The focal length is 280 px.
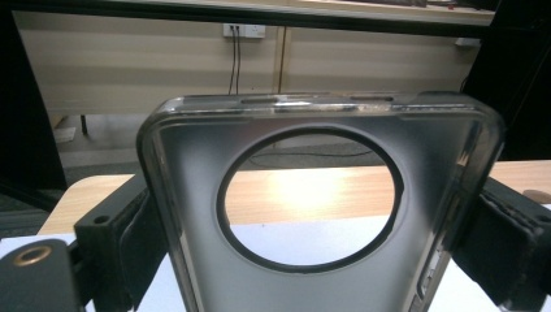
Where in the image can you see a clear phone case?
[312,130]

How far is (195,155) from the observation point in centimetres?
6.4

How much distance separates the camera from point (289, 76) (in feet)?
4.460

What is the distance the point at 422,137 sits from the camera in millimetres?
63

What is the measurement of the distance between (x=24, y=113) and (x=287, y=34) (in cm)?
100.0

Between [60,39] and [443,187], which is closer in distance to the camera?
[443,187]

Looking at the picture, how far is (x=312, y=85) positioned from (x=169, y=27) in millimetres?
694

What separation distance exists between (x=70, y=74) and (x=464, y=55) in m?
1.887

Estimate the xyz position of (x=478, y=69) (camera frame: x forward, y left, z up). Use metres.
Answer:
(1.097, -0.797, 0.340)

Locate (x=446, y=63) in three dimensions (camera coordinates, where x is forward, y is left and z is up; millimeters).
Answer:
(1512, -921, 503)

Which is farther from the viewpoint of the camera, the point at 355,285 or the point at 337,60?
the point at 337,60

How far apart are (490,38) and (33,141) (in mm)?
1612

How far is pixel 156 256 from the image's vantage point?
7.7 centimetres

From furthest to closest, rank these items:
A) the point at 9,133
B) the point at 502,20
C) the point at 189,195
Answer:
1. the point at 502,20
2. the point at 9,133
3. the point at 189,195

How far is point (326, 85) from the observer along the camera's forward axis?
143.2 centimetres

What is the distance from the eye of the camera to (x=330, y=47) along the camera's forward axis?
1325mm

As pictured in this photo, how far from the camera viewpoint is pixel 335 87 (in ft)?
4.753

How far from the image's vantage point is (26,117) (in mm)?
863
